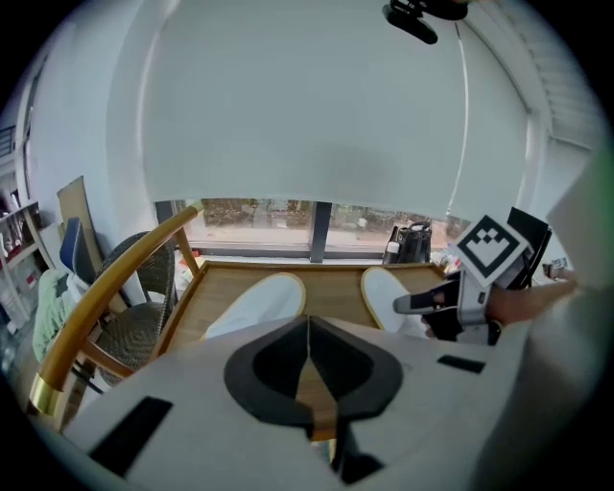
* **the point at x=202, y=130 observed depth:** 42.1 cm.
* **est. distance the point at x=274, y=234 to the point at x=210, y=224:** 47.9 cm.
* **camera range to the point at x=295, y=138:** 48.9 cm.
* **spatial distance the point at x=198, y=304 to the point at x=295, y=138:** 61.3 cm.
